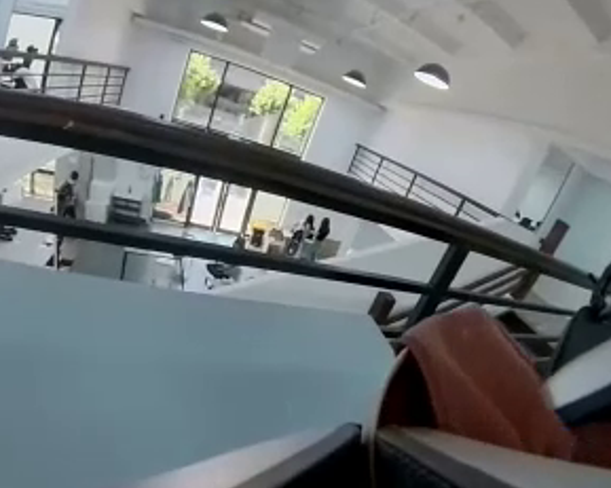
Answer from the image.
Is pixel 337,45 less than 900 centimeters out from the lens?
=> Yes.
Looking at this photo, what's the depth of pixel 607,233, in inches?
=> About 144.0 inches.
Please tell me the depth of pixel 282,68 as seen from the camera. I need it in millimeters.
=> About 6788 millimeters.
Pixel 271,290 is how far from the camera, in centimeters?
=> About 237.6 centimeters.
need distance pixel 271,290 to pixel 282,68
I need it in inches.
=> About 242.1 inches.
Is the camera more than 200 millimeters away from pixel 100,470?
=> Yes.
